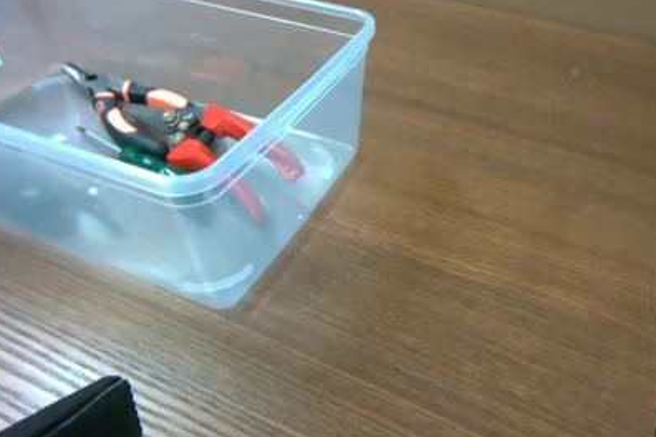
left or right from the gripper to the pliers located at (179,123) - left
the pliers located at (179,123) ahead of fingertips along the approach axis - 29.4 cm
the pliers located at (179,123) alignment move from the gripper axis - left: 15.5 cm, then down: 2.9 cm
